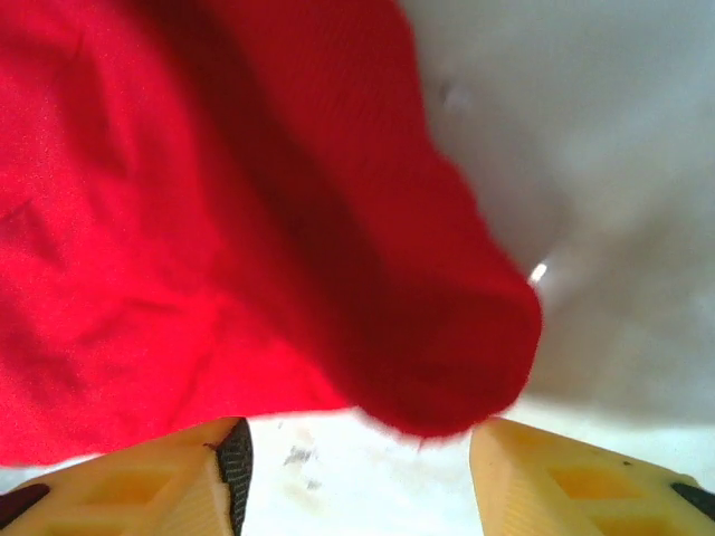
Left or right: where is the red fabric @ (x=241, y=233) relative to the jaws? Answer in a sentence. Horizontally, the red fabric @ (x=241, y=233) is offset from the gripper to the left.
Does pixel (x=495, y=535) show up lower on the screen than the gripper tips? Yes.
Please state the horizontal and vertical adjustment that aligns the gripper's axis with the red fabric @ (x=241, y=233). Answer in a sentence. In gripper coordinates, pointing the fingers straight at the red fabric @ (x=241, y=233) calls for a shift of 24 mm to the left and 40 mm up.
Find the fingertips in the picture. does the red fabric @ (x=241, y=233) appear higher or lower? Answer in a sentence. The red fabric @ (x=241, y=233) is higher in the picture.
